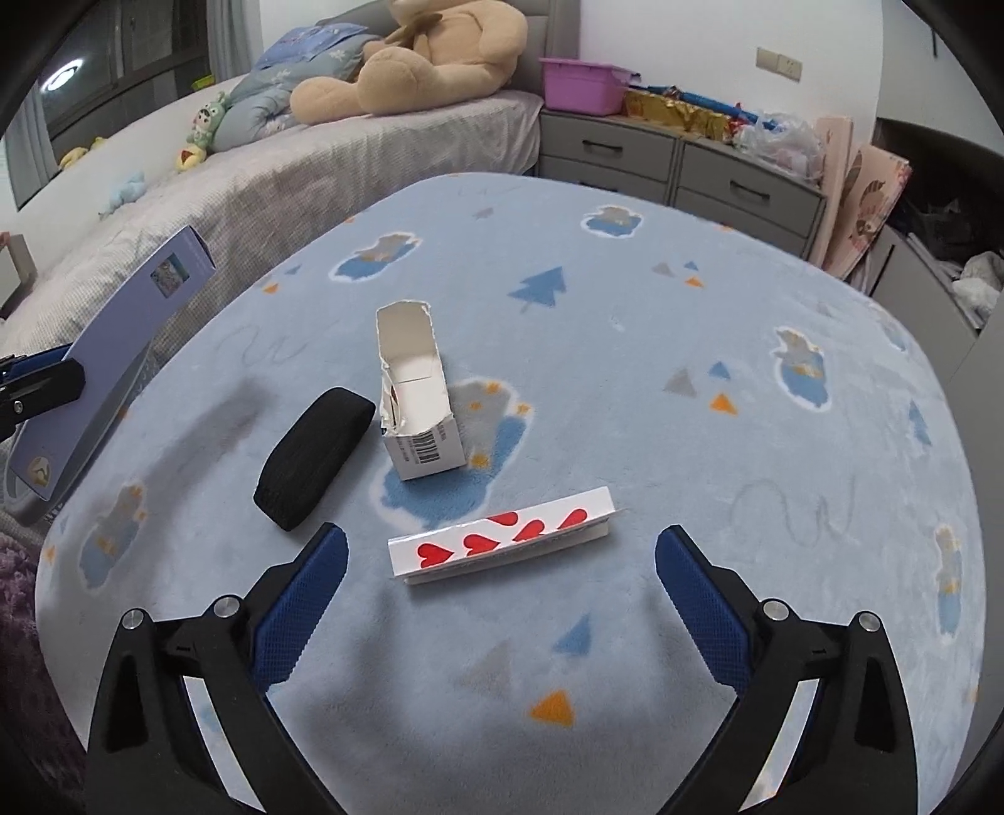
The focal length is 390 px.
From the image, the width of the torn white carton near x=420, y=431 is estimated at 2.6 cm.
